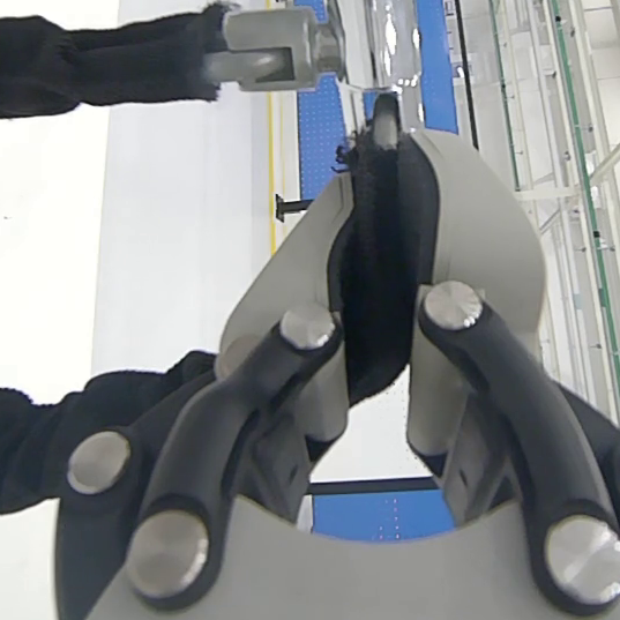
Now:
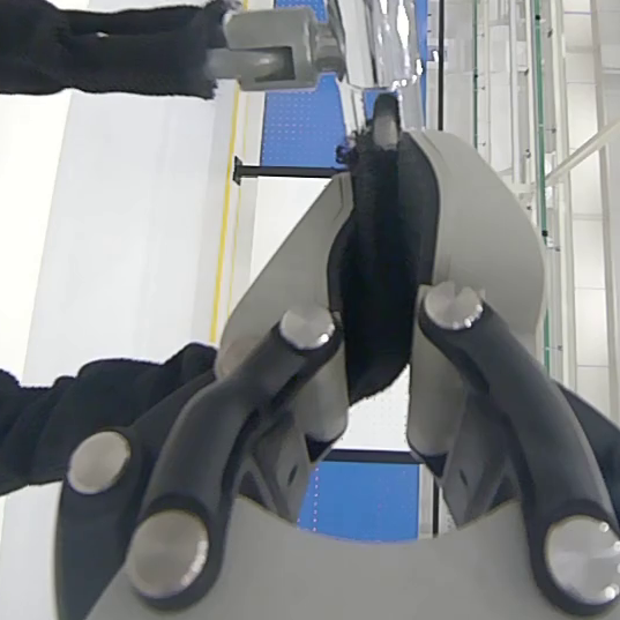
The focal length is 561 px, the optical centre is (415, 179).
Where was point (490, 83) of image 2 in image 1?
[519, 91]
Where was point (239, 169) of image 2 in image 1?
[281, 206]
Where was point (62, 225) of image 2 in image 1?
[119, 280]
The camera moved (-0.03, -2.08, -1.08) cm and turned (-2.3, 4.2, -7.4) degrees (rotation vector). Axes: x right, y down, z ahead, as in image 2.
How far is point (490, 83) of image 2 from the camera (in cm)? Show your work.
In image 1: (519, 91)
Lens distortion: small
With the camera's turn undone = (519, 91) rotated by (2.3, -4.2, 7.4) degrees = (489, 80)
Shift in y = 80 - 83 = -3 px, too small to triangulate
Depth ≈ 538.8 cm
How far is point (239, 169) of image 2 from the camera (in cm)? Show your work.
In image 1: (281, 206)
Lens distortion: small
With the camera's turn undone = (281, 206) rotated by (2.3, -4.2, 7.4) degrees = (236, 163)
Shift in y = 163 - 169 = -6 px, too small to triangulate
Depth ≈ 274.7 cm
